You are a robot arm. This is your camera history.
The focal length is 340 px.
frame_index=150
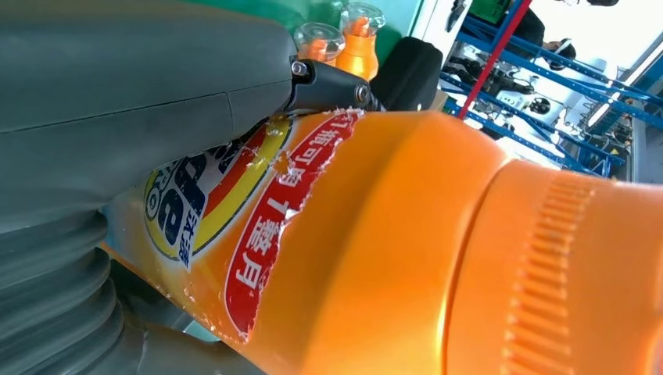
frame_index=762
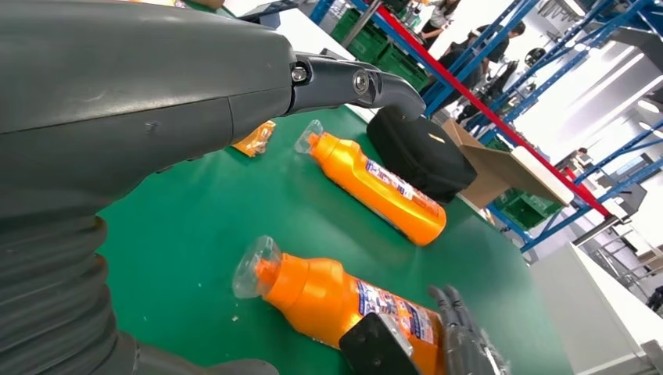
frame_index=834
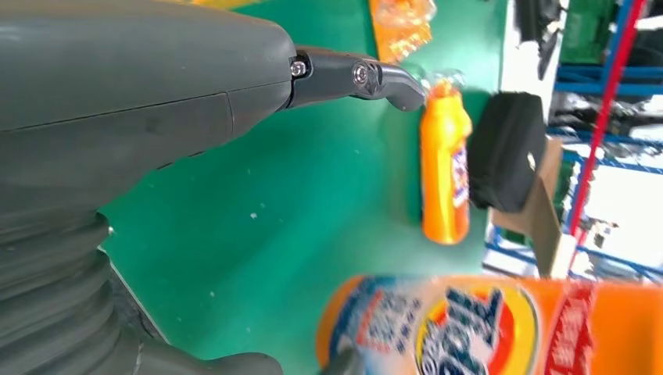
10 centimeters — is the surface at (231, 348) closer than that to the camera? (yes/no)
no
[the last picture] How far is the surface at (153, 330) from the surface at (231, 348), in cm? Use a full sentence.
The straight-line distance between the surface at (153, 330) and the surface at (231, 348) is 9.1 centimeters.
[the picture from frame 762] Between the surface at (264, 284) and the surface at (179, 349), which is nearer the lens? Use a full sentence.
Checking the surface at (179, 349) against the surface at (264, 284), the one with less depth is the surface at (179, 349).
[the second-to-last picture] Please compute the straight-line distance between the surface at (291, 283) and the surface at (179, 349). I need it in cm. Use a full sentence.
The surface at (291, 283) and the surface at (179, 349) sit about 9.9 centimeters from each other.
